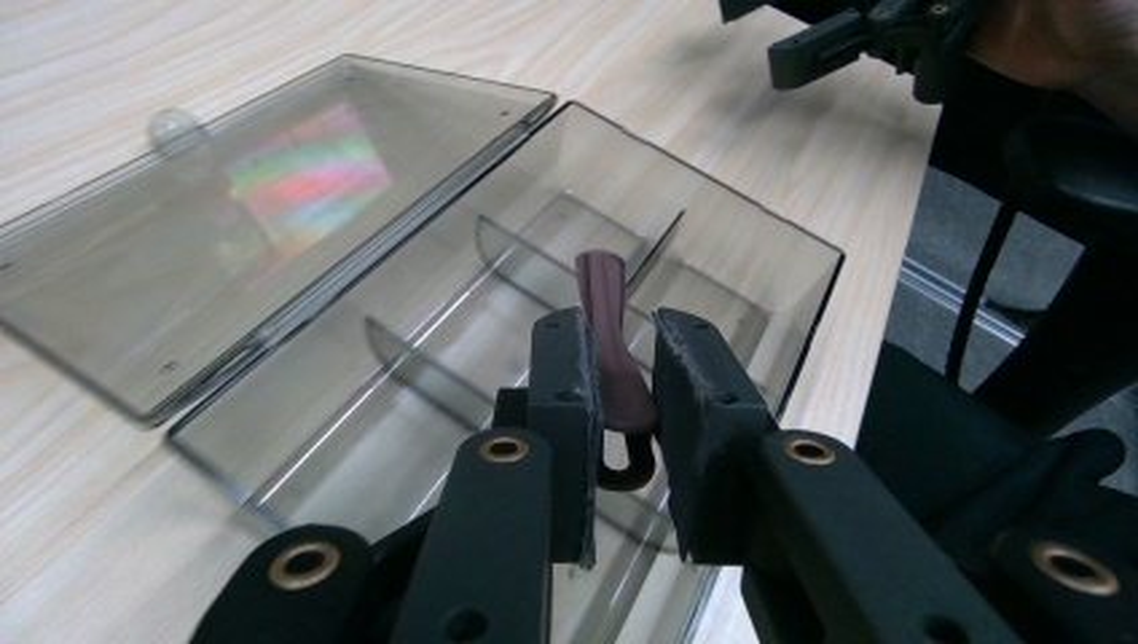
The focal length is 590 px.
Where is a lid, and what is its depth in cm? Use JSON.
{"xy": [167, 272], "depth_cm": 20.4}
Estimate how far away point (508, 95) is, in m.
0.302
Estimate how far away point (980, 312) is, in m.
1.223
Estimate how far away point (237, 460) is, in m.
0.174
